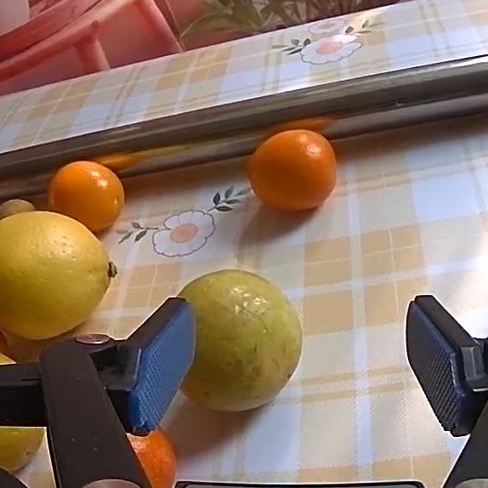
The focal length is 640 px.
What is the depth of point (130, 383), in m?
0.093
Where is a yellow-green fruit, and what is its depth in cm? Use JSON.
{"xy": [250, 339], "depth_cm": 19.3}
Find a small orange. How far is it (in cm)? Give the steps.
Position in the image: (292, 170)
Edges: (246, 170), (336, 170)
Size in the image = 336 - 246 = 90 px
Real size: about 4.0 cm
Distance from the camera = focal length * real size / size in the image = 640 * 4.0 / 90 = 28.4 cm
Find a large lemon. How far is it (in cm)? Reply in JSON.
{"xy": [42, 270], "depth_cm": 23.5}
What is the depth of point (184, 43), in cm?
81.4
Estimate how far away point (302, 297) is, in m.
0.250
